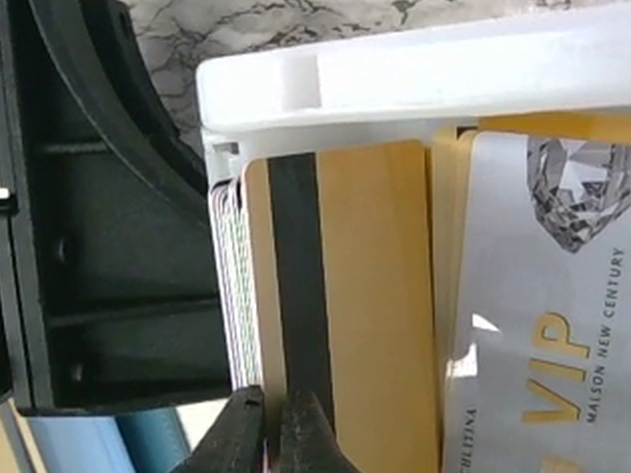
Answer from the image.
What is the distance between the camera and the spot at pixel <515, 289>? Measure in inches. 7.0 inches
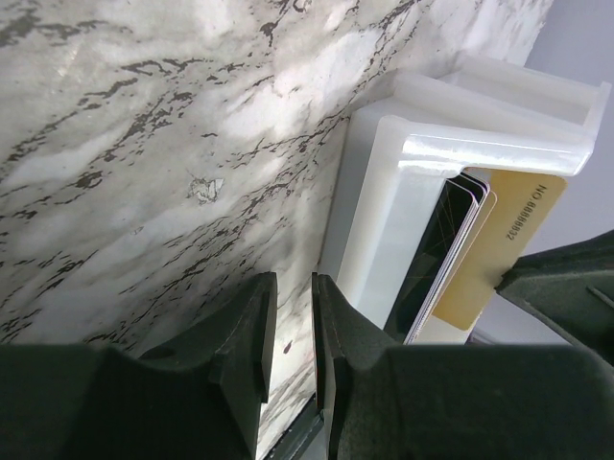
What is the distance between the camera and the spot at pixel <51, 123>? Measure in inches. 2.4 inches
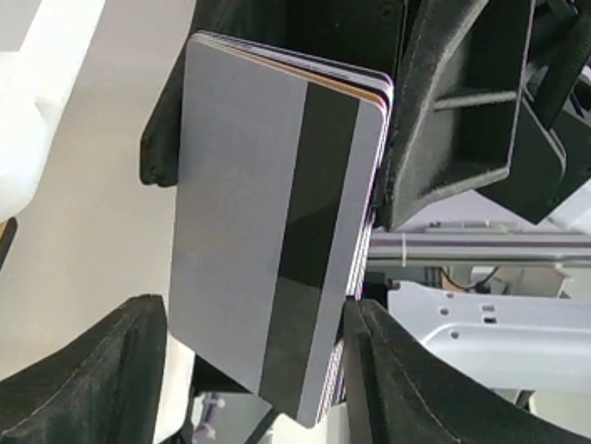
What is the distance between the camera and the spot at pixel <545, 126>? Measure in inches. 11.3 inches
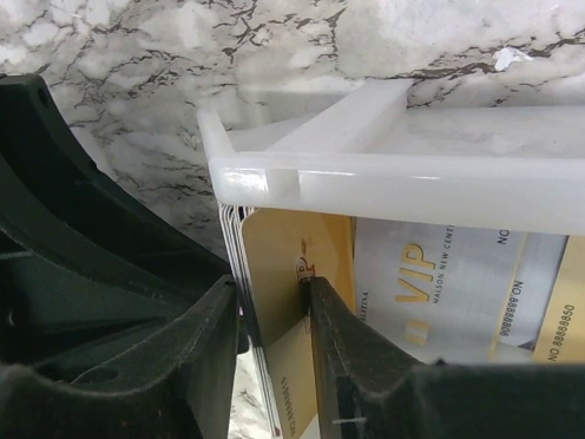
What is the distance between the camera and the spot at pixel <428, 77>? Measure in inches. 5.6 inches
